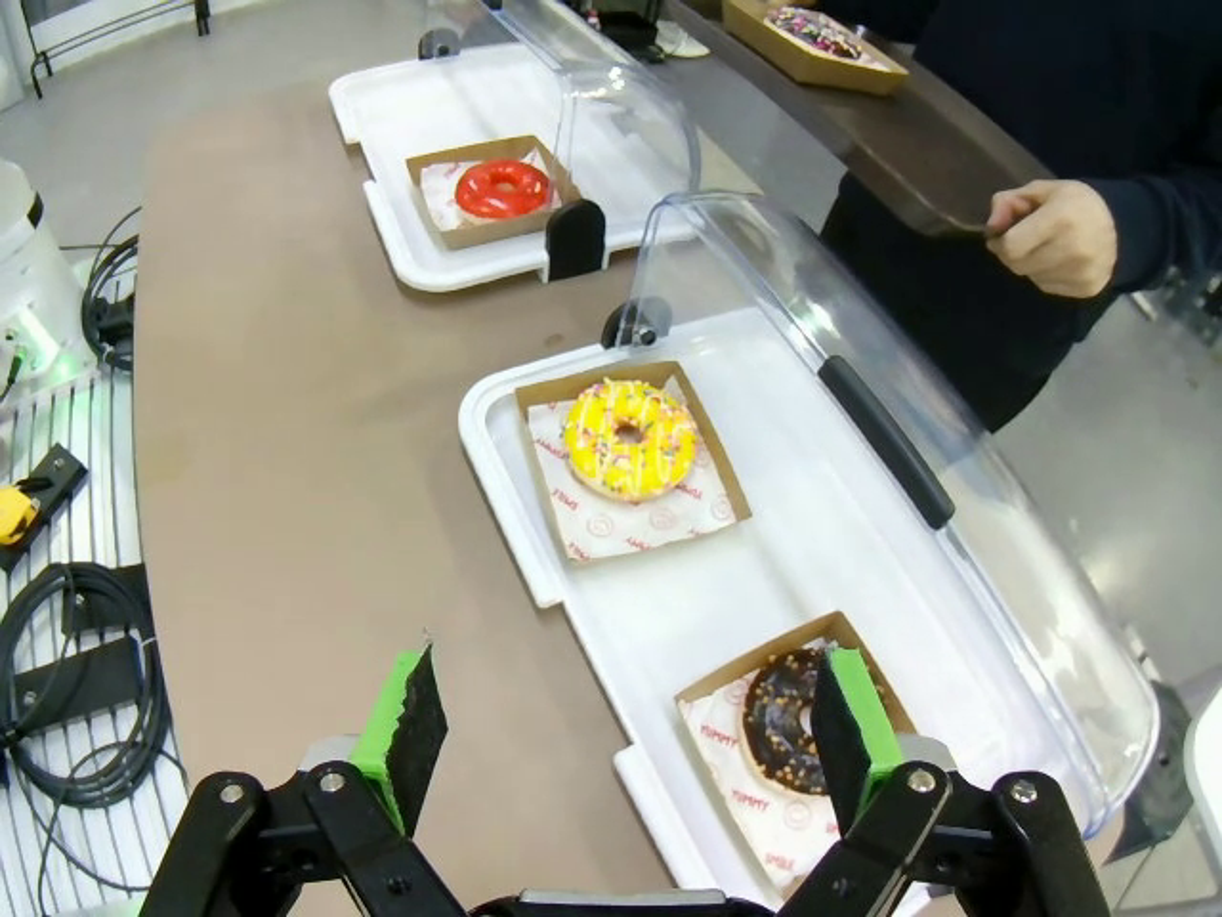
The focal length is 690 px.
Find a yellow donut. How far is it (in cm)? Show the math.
Position in the image: (631, 438)
Edges: (570, 410), (688, 469)
Span in the image = √((688 - 570)² + (469 - 410)²) = 132 px
Real span ≈ 9.2 cm
Distance from the camera = focal length × real span / span in the image = 690 × 9.2 / 132 = 48.1 cm
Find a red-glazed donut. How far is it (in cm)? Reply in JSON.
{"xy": [499, 190], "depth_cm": 60.9}
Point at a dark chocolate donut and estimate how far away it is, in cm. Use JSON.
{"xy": [783, 688], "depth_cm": 38.5}
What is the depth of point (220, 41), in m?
2.577
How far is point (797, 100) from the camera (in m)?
0.465
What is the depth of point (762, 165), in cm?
235.8
